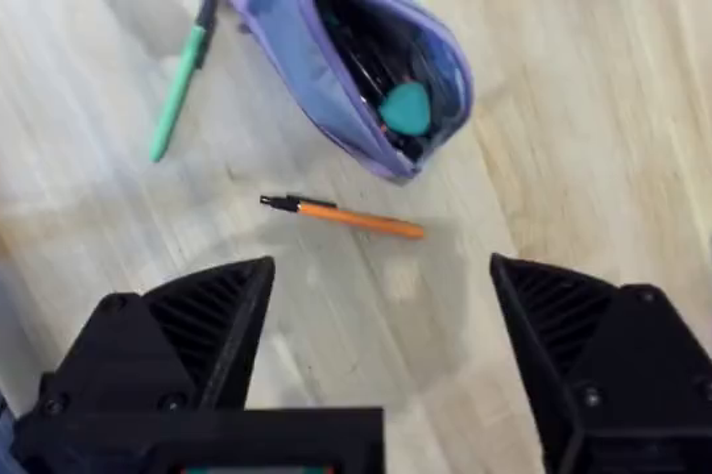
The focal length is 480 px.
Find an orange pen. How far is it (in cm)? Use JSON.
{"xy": [343, 216], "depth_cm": 41.2}
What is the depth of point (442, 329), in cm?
44.5
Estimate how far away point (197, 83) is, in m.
0.39
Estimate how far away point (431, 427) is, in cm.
45.1
